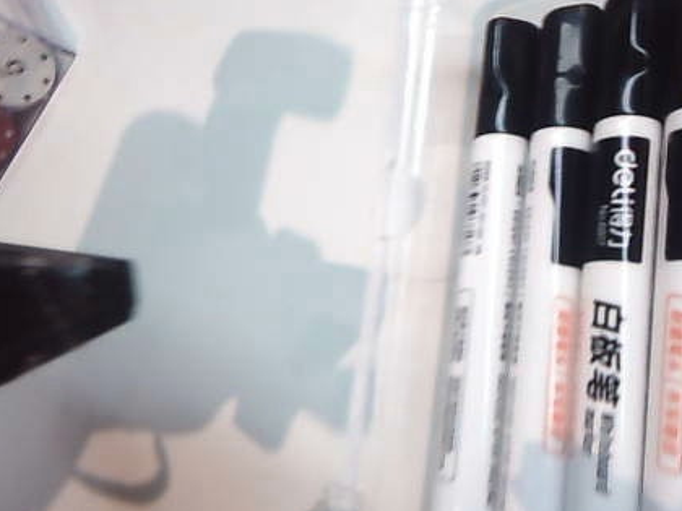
Q1. Camera-wise, the markers located at 604,328 or the grooves located at 401,279, which is closer?
A: the markers
B: the grooves
A1. A

Q2. Straight-line distance, the spot at pixel 457,221 to the spot at pixel 580,128?
A: 95 mm
B: 48 mm
A2. B

Q3. I'd like the distance from the camera to the spot at pixel 580,128.
A: 49 mm
B: 90 mm
C: 166 mm
A3. C

Q4. Estimate the camera's range to the spot at pixel 211,91.
A: 583 mm
B: 296 mm
A4. B

Q5. Which one is less deep in the scene, the spot at pixel 457,221 or the spot at pixel 507,445?
A: the spot at pixel 507,445
B: the spot at pixel 457,221
A5. A

